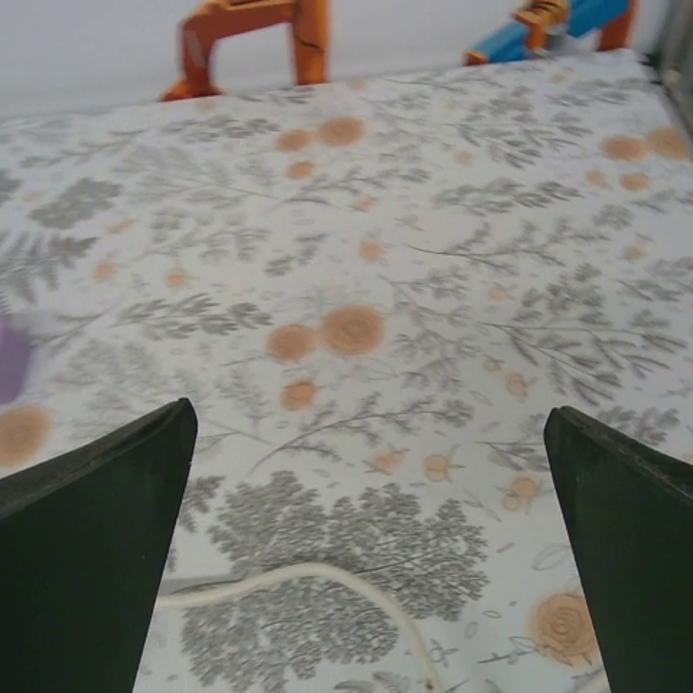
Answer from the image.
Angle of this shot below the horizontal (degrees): 57
